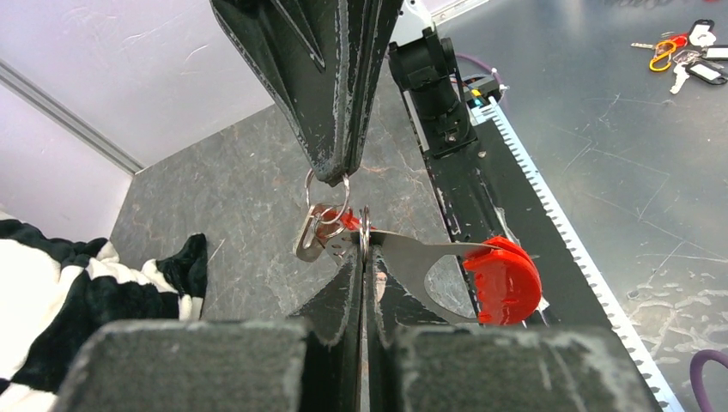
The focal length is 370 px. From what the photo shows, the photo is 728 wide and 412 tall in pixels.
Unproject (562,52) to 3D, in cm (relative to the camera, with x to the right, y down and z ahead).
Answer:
(29.8, -23.9, 56.8)

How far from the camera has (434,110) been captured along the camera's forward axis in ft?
1.86

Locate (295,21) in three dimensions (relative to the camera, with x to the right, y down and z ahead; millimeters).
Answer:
(-24, -60, 120)

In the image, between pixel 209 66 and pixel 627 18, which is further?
pixel 209 66

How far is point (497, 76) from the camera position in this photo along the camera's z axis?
592 mm

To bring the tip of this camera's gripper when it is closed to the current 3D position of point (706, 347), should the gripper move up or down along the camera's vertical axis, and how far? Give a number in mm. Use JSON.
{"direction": "down", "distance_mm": 98}

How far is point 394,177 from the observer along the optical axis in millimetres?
566

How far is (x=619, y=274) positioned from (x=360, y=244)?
13.53 inches

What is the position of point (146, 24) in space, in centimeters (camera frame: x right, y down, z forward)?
(-44.5, -36.4, 73.2)

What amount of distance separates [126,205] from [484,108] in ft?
2.69

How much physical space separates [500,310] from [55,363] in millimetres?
479

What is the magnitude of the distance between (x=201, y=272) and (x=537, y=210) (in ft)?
1.68

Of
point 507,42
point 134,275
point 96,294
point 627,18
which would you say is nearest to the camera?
point 96,294

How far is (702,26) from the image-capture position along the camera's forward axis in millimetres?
483

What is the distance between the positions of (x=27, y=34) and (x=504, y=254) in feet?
3.24

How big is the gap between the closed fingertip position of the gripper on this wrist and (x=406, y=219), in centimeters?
36.6

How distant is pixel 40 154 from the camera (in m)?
0.77

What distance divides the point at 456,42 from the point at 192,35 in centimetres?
53.2

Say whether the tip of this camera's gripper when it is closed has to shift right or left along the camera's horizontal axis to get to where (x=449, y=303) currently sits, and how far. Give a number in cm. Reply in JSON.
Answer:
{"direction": "right", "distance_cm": 9.3}

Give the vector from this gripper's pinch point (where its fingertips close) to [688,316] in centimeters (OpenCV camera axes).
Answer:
(28.3, 7.8, 17.5)

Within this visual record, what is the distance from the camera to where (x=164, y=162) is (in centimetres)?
90.9

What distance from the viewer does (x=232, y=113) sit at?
35.37 inches

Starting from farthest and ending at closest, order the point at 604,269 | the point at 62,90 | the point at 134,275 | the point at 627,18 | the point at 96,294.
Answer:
the point at 62,90, the point at 627,18, the point at 134,275, the point at 96,294, the point at 604,269

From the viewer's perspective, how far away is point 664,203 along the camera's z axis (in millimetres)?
384

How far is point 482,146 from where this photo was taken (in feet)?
1.73

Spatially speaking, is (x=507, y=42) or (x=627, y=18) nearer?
(x=627, y=18)

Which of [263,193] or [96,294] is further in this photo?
[263,193]
